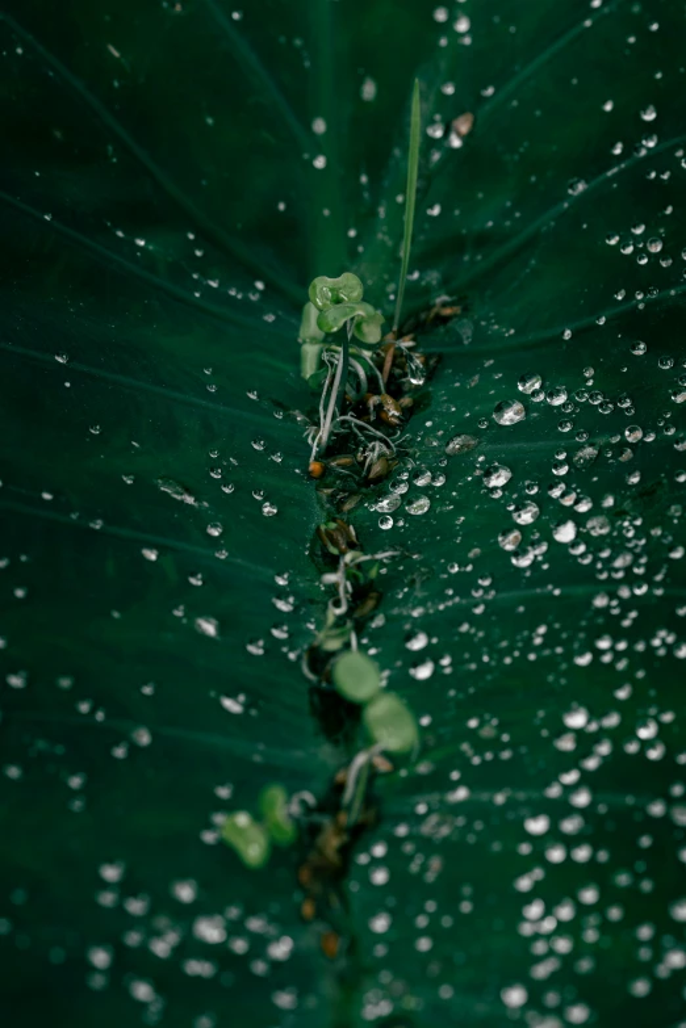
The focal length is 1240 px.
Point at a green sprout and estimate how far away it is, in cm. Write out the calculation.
Pixel: (326, 323)
Edges: (313, 457), (344, 272)
Size in pixels = sqrt((344 - 313)**2 + (457 - 272)**2) = 188 px
True size ~ 3.1 cm
Distance from the camera = focal length * true size / size in pixels = 1240 * 3.1 / 188 = 20.4 cm
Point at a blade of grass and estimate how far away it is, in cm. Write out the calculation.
Pixel: (409, 202)
Edges: (396, 331), (417, 79)
Size in pixels = sqrt((417 - 396)**2 + (331 - 79)**2) = 253 px
True size ~ 4.2 cm
Distance from the camera = focal length * true size / size in pixels = 1240 * 4.2 / 253 = 20.6 cm
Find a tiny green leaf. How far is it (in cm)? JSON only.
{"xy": [392, 724], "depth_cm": 16.4}
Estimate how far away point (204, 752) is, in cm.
17.2
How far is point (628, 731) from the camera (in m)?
0.173
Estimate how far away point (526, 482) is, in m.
0.200
